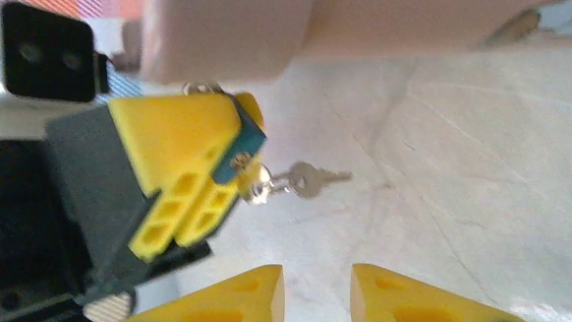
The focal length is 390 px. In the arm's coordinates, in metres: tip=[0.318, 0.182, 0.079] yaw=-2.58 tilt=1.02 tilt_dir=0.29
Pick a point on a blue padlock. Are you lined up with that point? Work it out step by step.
Blue padlock: at (253, 138)
Going straight down, the gripper lands at: (490, 217)
Offset right in the image ≈ -0.049 m
Offset up in the image ≈ 0.026 m
Image right, in the arm's axes = (cos(yaw), sin(yaw)) = (cos(-2.58), sin(-2.58)) = (-0.846, -0.533)
Image up, in the arm's axes = (-sin(yaw), cos(yaw)) = (0.533, -0.846)
Move = offset right * image right + offset up * image up = -0.049 * (-0.846, -0.533) + 0.026 * (0.533, -0.846) = (0.055, 0.004) m
Target = tip + move = (0.318, 0.182) + (0.055, 0.004) = (0.373, 0.186) m
Length of the move = sqrt(0.055^2 + 0.004^2) = 0.055 m
Lined up (within 0.02 m)? 0.055 >= 0.02, so no
